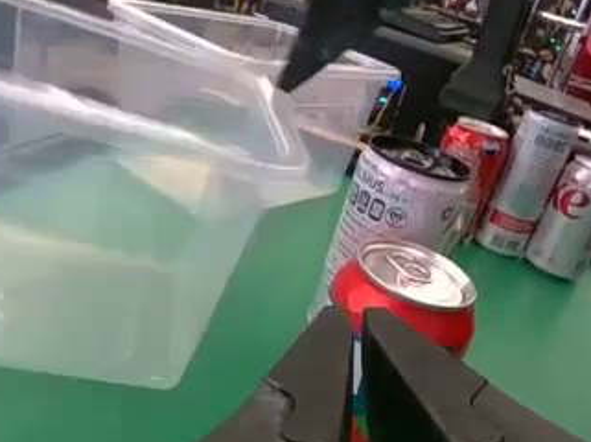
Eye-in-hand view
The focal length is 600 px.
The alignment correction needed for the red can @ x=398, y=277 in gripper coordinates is 3cm to the right and 5cm down.
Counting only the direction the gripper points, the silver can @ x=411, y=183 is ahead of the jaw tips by 17cm.
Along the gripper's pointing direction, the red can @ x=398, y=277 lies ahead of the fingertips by 13cm.
